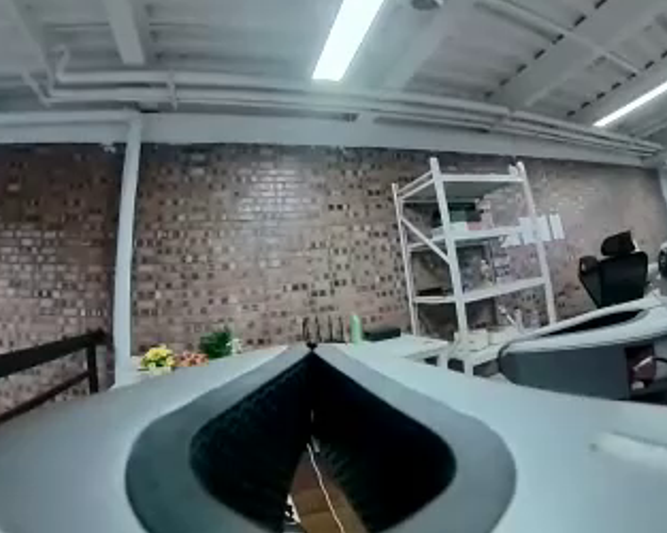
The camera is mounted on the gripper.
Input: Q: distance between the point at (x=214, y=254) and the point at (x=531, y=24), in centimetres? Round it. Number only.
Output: 309
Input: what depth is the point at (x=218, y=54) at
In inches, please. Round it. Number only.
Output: 77
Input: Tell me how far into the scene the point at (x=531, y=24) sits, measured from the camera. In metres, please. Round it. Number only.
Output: 1.91
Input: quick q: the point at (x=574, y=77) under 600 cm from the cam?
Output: yes
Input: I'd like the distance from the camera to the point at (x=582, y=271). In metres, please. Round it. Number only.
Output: 2.83
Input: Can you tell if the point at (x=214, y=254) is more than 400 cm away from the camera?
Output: no
